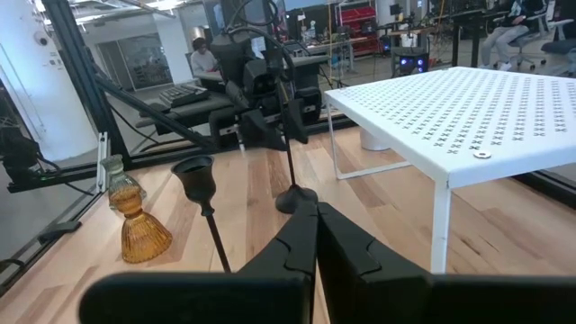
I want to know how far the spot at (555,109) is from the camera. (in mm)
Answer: 235 millimetres
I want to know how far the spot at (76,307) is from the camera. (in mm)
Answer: 329 millimetres
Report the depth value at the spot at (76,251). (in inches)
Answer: 17.1 inches
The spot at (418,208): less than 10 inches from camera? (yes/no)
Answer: no
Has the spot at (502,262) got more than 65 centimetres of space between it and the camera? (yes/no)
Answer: no
